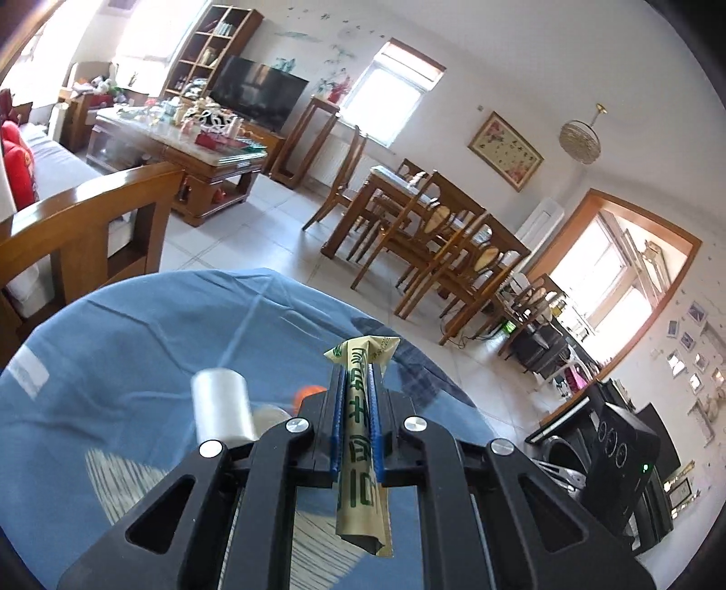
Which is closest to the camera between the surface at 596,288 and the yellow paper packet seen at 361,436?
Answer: yellow paper packet seen at 361,436
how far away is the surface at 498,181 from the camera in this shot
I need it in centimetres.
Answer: 314.3
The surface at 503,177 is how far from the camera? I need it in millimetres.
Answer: 3103
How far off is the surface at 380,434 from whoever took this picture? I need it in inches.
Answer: 3.0
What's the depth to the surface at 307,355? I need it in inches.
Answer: 11.2
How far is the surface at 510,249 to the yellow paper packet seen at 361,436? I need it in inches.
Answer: 76.7
